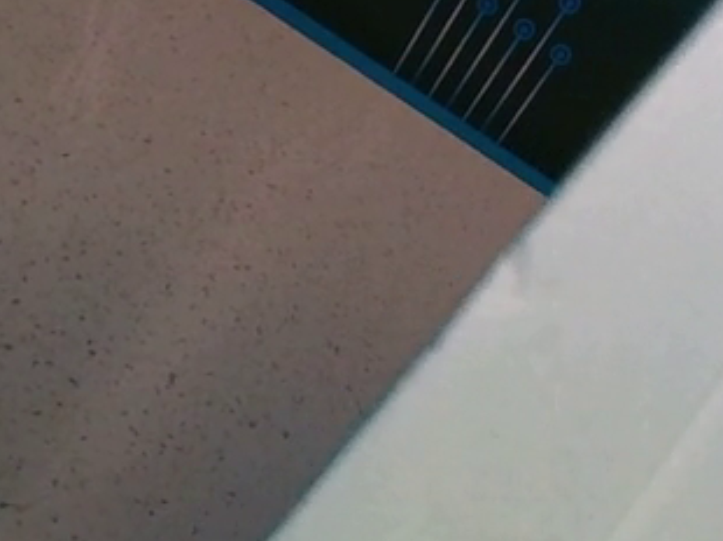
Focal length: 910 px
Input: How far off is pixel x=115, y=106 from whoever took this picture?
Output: 57.2 centimeters
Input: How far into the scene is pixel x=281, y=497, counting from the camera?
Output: 41.9 centimeters
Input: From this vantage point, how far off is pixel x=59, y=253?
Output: 46.5 centimeters
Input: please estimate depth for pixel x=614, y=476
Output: 9.7 centimeters
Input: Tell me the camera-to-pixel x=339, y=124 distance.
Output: 68.3 centimeters
